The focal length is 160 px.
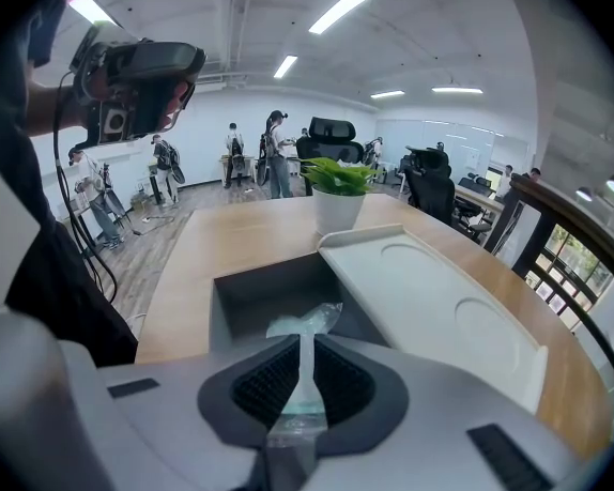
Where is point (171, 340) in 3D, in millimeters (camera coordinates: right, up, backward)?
(-163, -114, -141)

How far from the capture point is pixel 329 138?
1079 millimetres

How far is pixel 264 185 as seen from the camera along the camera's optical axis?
13.153 ft

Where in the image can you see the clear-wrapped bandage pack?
(306, 322)

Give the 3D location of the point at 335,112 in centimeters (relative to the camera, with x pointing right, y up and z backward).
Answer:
(91.0, 418.5, -429.4)

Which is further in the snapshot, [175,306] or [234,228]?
[234,228]

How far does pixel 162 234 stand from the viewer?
1.848 m

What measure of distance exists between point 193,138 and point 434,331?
18.493 ft

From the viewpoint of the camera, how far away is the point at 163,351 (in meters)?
0.127

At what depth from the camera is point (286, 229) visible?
1.245 feet

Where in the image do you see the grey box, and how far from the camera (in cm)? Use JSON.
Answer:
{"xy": [262, 290], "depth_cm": 18.8}

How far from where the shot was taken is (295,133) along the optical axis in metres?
4.311

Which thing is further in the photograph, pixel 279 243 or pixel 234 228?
pixel 234 228

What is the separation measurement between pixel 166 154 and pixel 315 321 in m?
4.132

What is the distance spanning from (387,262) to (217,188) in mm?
4633

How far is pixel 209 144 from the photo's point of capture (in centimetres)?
375.2

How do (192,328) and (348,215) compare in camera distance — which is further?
(348,215)

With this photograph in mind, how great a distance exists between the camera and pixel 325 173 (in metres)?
0.276

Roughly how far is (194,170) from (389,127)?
6291 mm
